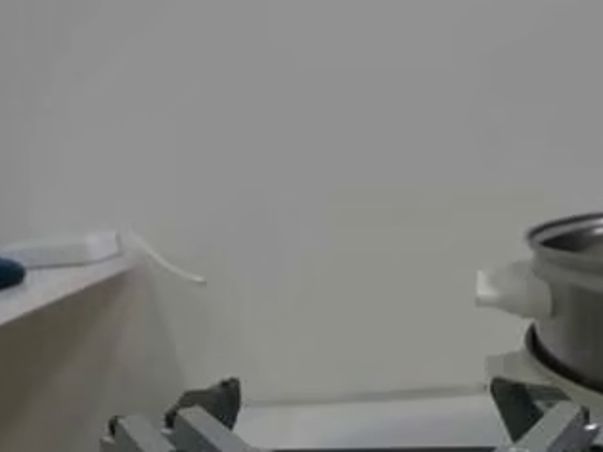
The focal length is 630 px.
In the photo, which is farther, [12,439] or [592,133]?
[12,439]

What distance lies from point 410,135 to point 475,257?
0.511 feet

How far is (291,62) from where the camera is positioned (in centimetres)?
70.5

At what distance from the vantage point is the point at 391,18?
0.679 meters

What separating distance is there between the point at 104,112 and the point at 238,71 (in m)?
0.168

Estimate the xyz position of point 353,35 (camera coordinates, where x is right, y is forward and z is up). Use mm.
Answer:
(57, 688, 207)

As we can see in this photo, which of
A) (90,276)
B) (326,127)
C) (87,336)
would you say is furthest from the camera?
(87,336)

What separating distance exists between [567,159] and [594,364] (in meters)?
0.402

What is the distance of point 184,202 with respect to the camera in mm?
751

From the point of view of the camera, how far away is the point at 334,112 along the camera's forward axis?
0.705 meters

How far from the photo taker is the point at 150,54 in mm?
732

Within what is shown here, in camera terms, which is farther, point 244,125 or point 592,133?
point 244,125

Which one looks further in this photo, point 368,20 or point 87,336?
point 87,336

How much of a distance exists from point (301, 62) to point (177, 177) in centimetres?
19.6

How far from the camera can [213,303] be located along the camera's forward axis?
0.764 meters

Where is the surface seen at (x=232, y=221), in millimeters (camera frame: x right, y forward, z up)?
(-80, 744, 5)

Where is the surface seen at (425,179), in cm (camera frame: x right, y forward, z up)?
(13.9, 69.8, 5.2)

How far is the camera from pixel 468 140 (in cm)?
68.3

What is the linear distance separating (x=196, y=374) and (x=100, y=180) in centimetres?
26.2

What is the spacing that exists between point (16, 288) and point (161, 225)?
0.662 feet

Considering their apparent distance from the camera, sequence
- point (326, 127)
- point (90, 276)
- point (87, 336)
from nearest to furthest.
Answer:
point (90, 276) → point (326, 127) → point (87, 336)

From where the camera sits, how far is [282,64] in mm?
707

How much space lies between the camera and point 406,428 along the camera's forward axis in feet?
2.181
